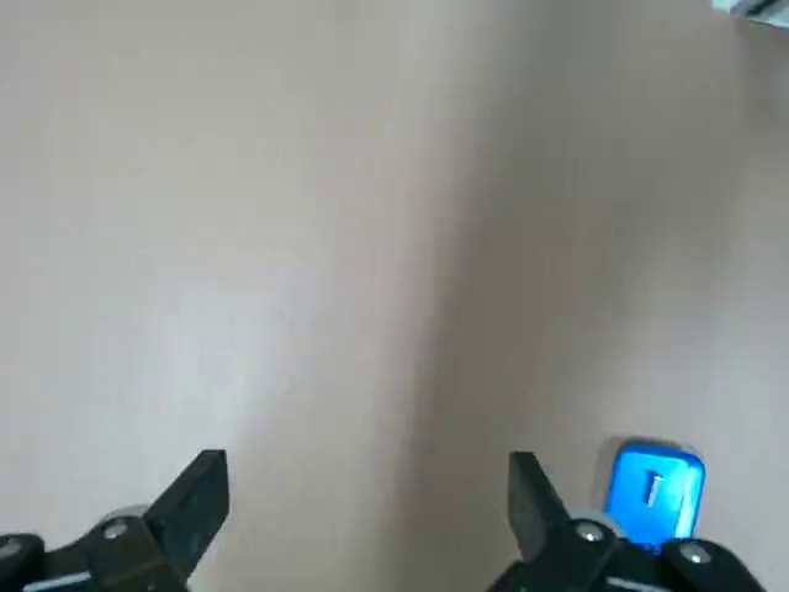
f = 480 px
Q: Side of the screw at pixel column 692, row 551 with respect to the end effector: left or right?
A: right
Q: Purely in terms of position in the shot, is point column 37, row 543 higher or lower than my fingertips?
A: lower
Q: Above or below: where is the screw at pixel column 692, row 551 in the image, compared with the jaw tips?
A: below
